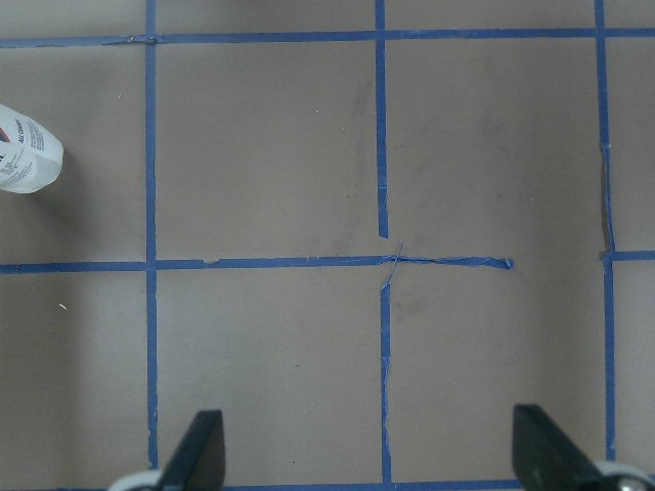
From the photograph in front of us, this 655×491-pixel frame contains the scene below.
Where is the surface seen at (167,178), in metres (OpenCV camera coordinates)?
(-0.170, -0.072, 0.499)

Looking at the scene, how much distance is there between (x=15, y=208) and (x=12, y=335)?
0.438 ft

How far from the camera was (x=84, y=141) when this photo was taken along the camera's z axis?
49.8cm

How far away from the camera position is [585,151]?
50.4cm

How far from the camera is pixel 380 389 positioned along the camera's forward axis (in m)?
0.501

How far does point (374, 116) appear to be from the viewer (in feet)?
1.648

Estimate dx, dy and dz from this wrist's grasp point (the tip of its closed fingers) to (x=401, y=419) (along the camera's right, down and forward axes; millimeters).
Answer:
(65, 125, 341)

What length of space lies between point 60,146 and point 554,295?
0.538 m

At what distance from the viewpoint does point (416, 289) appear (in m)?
0.502

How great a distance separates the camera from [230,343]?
50.0cm

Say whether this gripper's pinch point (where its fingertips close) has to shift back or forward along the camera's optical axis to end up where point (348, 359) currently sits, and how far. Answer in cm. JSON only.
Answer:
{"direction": "forward", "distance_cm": 34.1}

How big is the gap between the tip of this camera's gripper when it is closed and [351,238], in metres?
0.348

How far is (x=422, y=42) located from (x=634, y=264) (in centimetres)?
32.6

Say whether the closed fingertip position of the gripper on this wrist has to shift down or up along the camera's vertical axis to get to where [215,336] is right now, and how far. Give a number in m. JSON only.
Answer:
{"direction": "down", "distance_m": 0.036}

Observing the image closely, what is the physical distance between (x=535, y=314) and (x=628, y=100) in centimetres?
24.9

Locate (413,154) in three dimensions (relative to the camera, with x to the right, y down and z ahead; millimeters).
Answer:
(90, -98, 503)

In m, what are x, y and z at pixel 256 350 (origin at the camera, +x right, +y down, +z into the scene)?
(-0.076, 0.109, 0.500)

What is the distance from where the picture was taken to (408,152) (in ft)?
1.649

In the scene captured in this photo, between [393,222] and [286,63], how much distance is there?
0.664 feet

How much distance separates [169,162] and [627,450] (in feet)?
1.886

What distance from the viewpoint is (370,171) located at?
502mm

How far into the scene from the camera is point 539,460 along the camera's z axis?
0.417 ft
